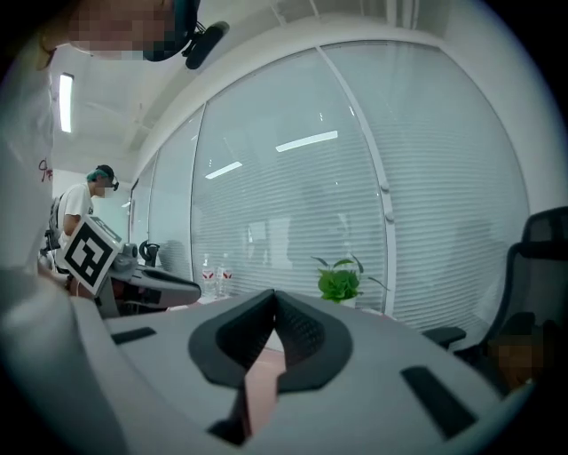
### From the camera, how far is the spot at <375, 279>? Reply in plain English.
41.5 cm.

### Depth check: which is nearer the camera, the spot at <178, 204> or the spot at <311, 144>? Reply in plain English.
The spot at <311, 144> is closest.

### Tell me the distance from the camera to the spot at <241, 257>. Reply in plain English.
Somewhere near 65.7 cm.

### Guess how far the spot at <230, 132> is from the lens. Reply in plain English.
That's 73.5 cm.

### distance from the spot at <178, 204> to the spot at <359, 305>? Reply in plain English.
Just about 131.3 cm.

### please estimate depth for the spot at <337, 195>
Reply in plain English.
Estimated at 48.7 cm.

